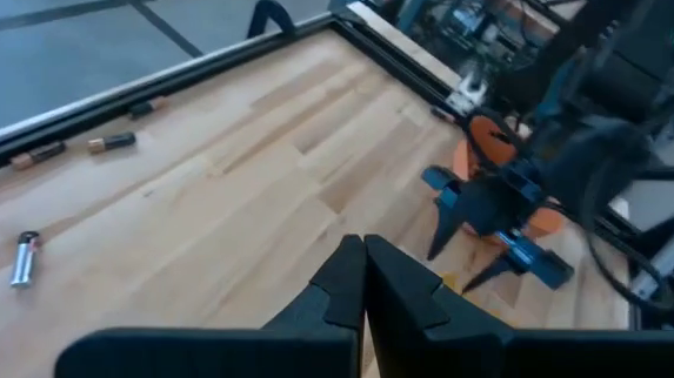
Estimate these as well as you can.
Is the surface at (185,265) more remote from the camera than the surface at (128,11)? Return a boolean. -> False
Is the surface at (382,252) more remote from the camera than the surface at (18,299)? Return a boolean. -> False
Is the surface at (148,130) more remote from the camera than the surface at (393,376)? Return a boolean. -> True
From the viewpoint of this shot, is the surface at (295,197) under 21 centimeters away? Return a boolean. -> False
